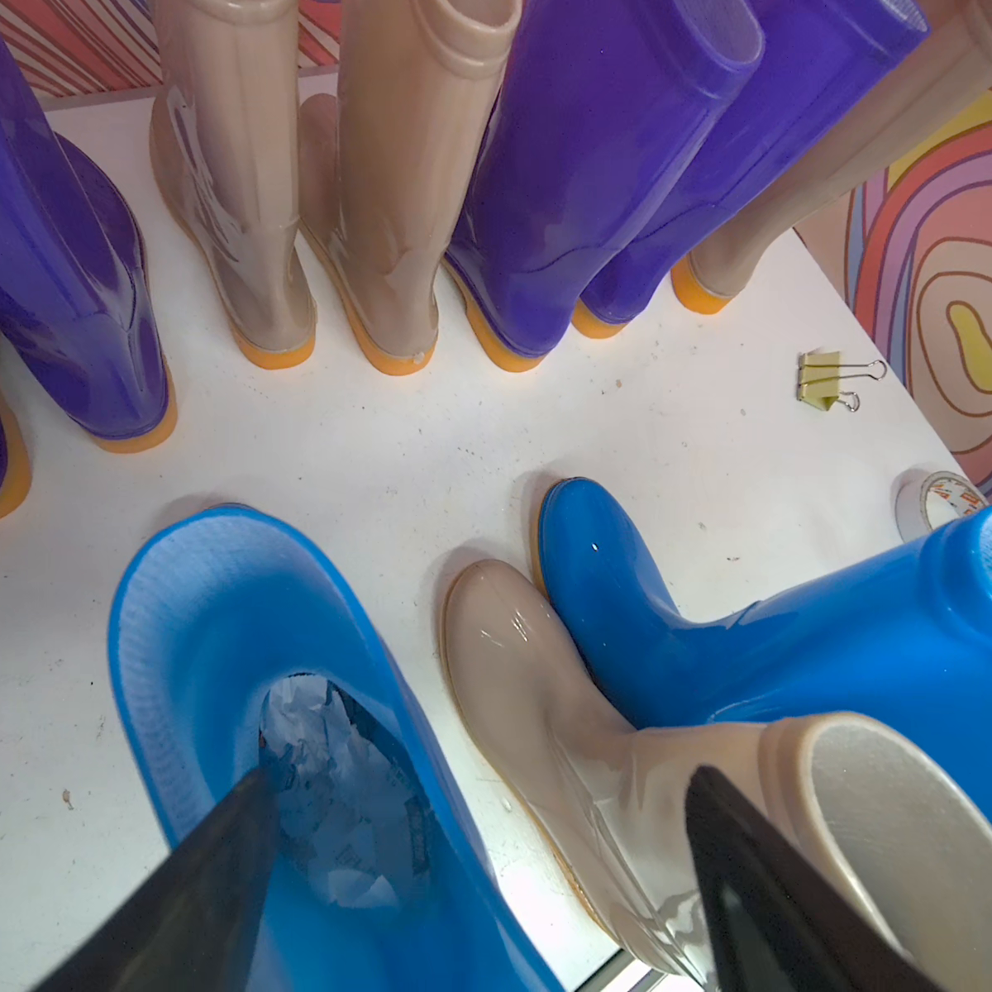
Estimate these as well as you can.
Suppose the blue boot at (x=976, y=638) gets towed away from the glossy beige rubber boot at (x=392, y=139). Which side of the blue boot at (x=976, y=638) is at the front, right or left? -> right
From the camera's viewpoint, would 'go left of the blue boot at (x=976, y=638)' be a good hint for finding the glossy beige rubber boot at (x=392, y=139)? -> yes
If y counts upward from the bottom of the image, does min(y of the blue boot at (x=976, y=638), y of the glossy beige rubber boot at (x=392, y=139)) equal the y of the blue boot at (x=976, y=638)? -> yes
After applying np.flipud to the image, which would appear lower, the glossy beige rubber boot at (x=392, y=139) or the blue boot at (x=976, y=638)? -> the glossy beige rubber boot
